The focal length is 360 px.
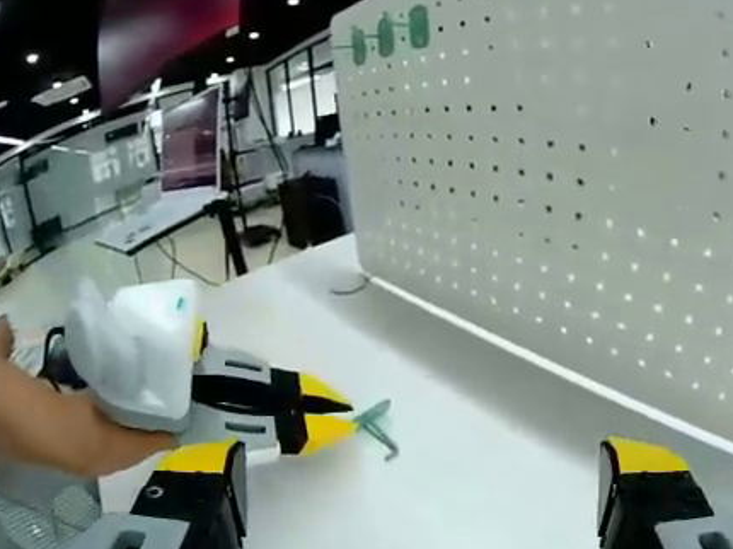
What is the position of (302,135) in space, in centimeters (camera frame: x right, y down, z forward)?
(-100.0, -205.1, 504.7)

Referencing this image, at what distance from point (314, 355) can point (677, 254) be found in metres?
0.348

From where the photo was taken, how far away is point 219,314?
49.6 centimetres

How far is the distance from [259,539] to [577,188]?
337 millimetres

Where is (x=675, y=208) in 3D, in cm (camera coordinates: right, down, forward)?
(19.1, -4.3, 16.2)

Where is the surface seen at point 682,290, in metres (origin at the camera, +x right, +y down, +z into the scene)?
(0.209, 0.010, 0.172)

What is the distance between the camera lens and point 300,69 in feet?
16.459

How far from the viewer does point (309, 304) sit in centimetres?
48.4

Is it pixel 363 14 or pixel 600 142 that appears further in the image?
pixel 363 14

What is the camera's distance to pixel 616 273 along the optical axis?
215mm

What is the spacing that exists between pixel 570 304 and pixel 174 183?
91.9 cm

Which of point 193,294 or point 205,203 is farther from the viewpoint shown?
point 205,203

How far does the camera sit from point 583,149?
0.207 m

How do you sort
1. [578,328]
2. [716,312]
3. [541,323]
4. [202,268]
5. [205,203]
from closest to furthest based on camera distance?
1. [716,312]
2. [578,328]
3. [541,323]
4. [205,203]
5. [202,268]

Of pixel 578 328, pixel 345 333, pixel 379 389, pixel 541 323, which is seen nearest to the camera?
pixel 578 328

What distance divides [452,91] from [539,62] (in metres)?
0.090

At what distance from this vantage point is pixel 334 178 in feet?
8.448

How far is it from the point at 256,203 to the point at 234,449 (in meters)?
4.756

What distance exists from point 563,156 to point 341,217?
2489mm

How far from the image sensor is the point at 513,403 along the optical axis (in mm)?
273

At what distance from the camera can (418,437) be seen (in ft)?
0.862

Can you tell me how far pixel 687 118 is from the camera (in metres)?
0.134

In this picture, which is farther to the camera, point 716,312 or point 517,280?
point 517,280
